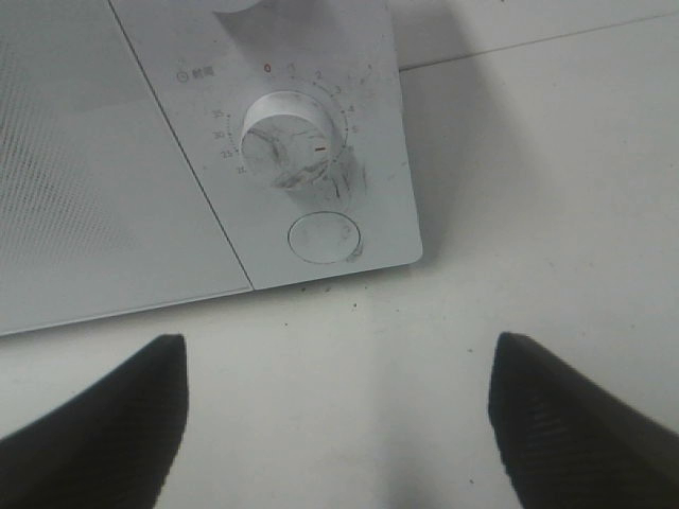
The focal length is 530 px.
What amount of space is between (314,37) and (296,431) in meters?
0.17

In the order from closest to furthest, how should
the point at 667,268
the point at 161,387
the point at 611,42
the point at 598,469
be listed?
the point at 598,469 → the point at 161,387 → the point at 667,268 → the point at 611,42

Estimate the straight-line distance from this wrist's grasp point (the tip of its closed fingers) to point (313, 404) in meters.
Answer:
0.14

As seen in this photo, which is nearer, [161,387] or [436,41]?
[161,387]

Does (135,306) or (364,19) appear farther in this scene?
(135,306)

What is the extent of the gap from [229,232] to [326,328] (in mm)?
73

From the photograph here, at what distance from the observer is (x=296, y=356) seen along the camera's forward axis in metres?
0.27

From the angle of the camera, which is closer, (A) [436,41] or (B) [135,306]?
(B) [135,306]

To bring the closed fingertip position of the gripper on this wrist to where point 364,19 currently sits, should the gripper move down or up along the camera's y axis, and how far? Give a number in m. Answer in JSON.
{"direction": "up", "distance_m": 0.108}

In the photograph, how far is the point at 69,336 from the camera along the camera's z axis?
1.049ft

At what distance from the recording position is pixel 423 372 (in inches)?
9.86

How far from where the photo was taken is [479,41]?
0.48 m

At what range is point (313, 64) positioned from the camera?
0.20 meters

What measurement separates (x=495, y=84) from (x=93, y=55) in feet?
1.04

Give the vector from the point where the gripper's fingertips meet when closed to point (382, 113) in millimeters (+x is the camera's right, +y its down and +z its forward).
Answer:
(17, -80, 95)

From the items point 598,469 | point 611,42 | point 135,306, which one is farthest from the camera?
point 611,42

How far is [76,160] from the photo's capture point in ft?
0.75

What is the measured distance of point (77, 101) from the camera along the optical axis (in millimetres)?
210

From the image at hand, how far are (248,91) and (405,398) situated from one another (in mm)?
151

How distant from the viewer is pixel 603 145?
1.125ft

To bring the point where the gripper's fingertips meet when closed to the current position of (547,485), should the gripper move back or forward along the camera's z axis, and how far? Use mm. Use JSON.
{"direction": "back", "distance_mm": 26}

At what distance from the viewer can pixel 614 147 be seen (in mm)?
339

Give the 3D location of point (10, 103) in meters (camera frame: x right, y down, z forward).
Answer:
(-0.129, -0.051, 0.210)

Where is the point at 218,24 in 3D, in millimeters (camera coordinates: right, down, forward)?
(-43, -74, 190)

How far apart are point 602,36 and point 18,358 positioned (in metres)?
0.49

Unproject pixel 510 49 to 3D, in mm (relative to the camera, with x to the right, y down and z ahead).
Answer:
(148, -159, 460)

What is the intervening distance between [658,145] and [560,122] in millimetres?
62
